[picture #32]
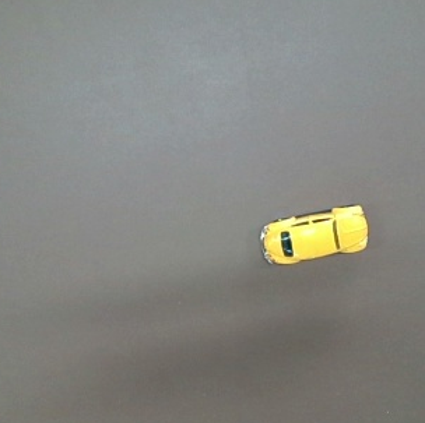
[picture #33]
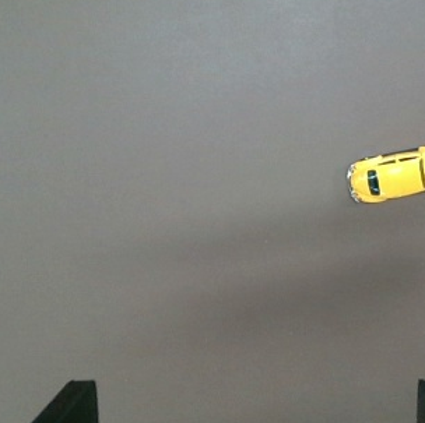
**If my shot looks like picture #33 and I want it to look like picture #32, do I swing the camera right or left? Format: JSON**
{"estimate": "right"}

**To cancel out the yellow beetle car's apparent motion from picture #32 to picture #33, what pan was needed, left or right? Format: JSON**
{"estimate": "right"}

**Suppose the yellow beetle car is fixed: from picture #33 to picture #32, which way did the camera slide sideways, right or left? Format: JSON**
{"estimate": "right"}

